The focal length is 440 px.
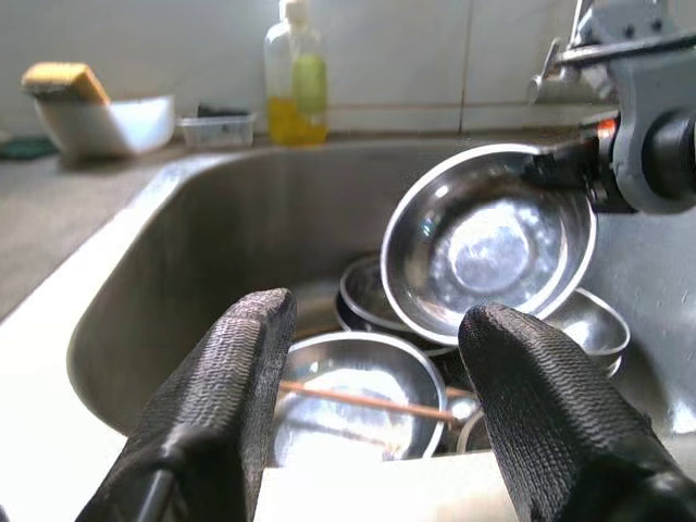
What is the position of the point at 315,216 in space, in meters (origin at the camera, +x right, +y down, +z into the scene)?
(-0.045, -0.053, 0.546)

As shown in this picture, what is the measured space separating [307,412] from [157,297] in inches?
6.60

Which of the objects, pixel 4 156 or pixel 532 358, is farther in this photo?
pixel 4 156

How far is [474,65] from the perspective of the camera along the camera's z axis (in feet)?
1.877

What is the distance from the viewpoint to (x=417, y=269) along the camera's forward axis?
0.377m

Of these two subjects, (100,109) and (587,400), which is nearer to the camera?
(587,400)

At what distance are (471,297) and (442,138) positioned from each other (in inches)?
11.08

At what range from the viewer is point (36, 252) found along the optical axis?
250 millimetres

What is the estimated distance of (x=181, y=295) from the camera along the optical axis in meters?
0.333

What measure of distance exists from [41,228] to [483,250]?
1.035ft

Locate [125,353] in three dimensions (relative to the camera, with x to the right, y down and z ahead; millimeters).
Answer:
(-113, 47, 218)

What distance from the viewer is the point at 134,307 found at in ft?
0.796

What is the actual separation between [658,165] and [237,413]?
0.249m

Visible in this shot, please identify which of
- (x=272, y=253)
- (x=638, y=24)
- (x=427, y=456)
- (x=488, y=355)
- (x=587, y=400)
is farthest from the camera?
(x=272, y=253)

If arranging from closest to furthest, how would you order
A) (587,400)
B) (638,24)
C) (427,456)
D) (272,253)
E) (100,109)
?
(587,400)
(638,24)
(427,456)
(100,109)
(272,253)

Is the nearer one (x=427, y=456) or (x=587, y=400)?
(x=587, y=400)

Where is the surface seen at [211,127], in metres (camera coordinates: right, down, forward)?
(-0.153, -0.144, 0.480)

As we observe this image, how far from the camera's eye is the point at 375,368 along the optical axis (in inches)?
16.15

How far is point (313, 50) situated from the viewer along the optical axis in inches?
19.00

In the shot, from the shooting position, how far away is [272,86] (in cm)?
49.7

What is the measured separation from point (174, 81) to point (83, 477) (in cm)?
52.0

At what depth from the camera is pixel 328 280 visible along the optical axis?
1.872ft

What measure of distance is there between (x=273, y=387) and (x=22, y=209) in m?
0.333
